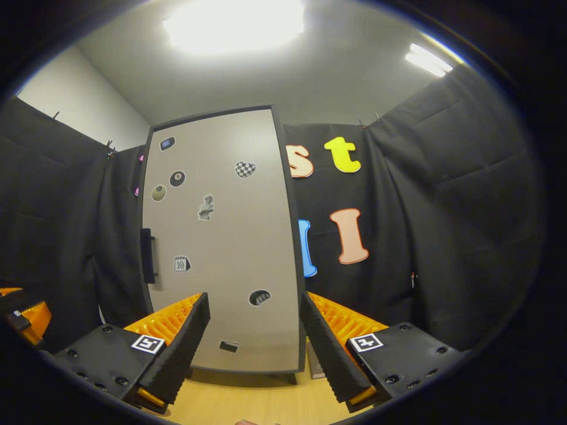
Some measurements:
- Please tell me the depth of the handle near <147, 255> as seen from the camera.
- about 0.327 meters
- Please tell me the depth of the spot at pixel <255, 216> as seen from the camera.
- about 0.383 meters
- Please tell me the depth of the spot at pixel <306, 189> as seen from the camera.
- about 1.071 meters
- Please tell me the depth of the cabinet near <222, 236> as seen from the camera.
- about 0.372 meters
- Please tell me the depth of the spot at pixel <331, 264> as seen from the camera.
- about 0.958 meters
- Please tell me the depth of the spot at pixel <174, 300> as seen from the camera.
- about 0.335 meters
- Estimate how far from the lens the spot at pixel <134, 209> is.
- about 0.848 meters
